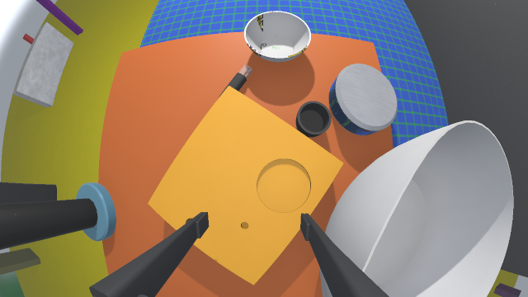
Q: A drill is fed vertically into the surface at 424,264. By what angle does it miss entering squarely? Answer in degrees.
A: 65
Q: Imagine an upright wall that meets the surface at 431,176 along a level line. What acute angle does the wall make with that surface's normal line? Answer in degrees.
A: 67
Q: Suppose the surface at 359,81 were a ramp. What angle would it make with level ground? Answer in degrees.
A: 0
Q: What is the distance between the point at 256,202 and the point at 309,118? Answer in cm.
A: 11
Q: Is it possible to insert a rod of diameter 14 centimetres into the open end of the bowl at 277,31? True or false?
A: False
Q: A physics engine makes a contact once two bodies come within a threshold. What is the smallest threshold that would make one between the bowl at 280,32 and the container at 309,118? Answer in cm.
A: 6
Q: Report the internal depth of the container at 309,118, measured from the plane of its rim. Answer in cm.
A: 2
